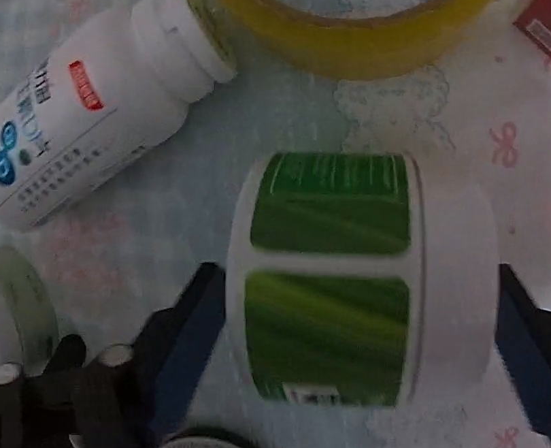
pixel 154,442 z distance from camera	7.4 centimeters
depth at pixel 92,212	15.1 centimeters
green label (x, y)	352,297
